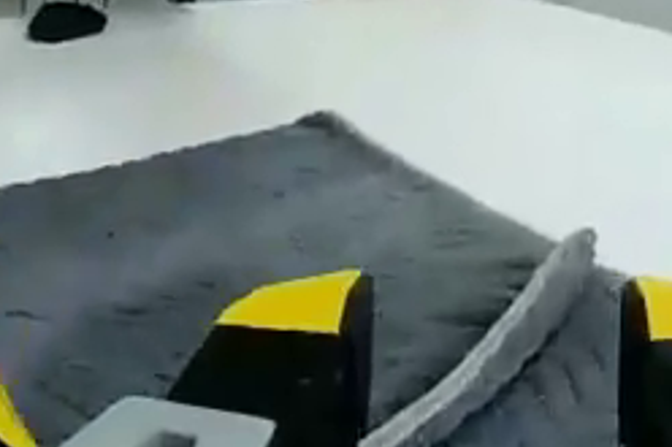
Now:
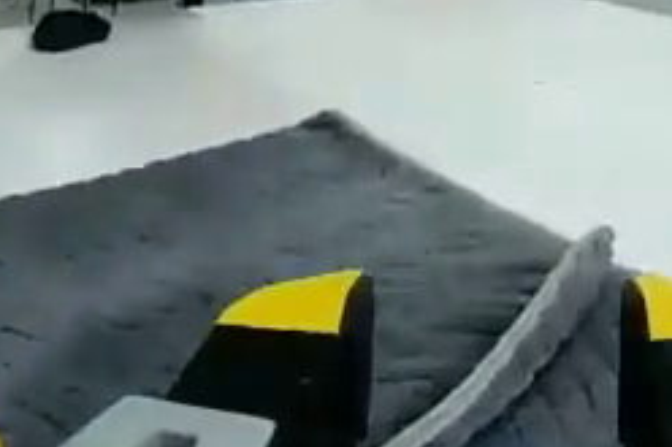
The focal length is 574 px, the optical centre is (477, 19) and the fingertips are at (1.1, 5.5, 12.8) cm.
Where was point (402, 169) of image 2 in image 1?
[393, 168]
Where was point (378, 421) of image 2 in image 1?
[376, 405]
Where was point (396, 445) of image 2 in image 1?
[394, 426]
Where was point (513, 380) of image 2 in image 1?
[503, 368]
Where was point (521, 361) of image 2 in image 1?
[510, 351]
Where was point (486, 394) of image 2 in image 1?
[477, 380]
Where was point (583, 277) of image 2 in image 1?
[568, 275]
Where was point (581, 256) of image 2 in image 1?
[566, 256]
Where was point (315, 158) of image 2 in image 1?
[310, 155]
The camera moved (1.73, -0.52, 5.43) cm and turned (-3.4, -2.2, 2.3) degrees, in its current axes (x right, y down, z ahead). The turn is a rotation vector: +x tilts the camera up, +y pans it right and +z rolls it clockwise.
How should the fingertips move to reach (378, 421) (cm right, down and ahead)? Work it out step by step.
In image 1: (376, 405)
Lens distortion: too large to triangulate
Depth by eye: about 15.6 cm
Right of the camera: about -3.3 cm
Down from the camera: about 13.5 cm
Offset = (right, down, depth) - fingertips = (-3.3, 13.5, 15.6) - (1.1, 5.5, 12.8) = (-4.4, 8.0, 2.8) cm
Between the fingers? no
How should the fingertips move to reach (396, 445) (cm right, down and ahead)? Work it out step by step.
In image 1: (394, 426)
Lens distortion: too large to triangulate
Depth by eye: about 13.4 cm
Right of the camera: about -2.4 cm
Down from the camera: about 12.6 cm
Offset = (right, down, depth) - fingertips = (-2.4, 12.6, 13.4) - (1.1, 5.5, 12.8) = (-3.5, 7.1, 0.6) cm
Between the fingers? no
